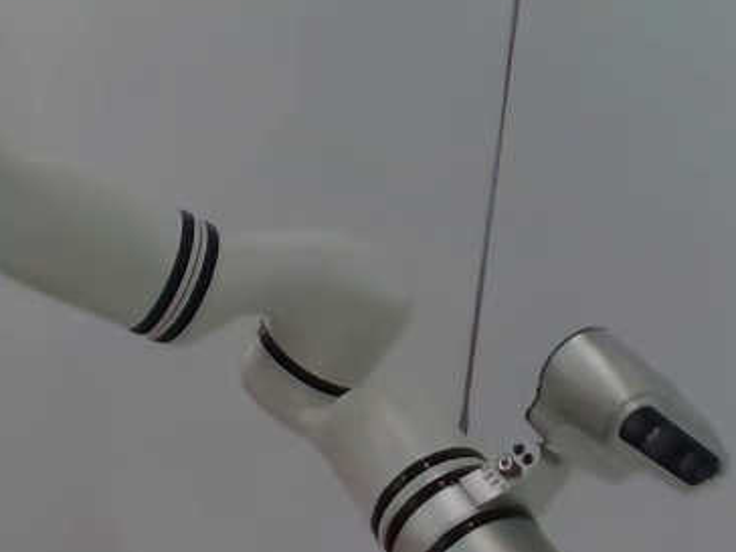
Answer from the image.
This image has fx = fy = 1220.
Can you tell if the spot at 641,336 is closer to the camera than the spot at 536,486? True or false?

False

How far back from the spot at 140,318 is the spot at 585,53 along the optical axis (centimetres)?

28cm

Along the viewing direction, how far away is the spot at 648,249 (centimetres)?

77cm

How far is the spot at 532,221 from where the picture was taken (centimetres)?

76cm

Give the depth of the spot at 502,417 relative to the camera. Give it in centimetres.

77cm

